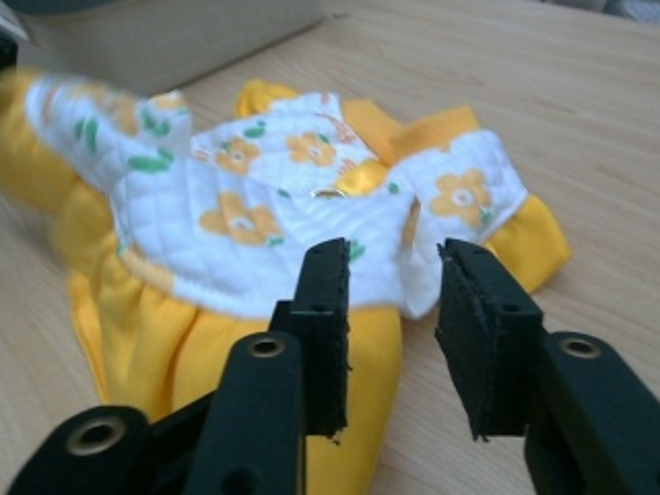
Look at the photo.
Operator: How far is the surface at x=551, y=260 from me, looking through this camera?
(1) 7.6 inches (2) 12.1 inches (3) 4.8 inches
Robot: 1
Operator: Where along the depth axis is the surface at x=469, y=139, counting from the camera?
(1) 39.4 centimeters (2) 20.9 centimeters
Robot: 2
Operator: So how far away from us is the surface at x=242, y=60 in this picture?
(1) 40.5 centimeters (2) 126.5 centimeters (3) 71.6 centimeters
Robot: 1
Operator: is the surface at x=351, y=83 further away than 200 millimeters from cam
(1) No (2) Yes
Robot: 2
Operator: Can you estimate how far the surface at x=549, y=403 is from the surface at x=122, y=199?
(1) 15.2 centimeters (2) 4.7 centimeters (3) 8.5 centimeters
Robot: 1
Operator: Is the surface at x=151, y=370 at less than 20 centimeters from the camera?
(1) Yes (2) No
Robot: 1
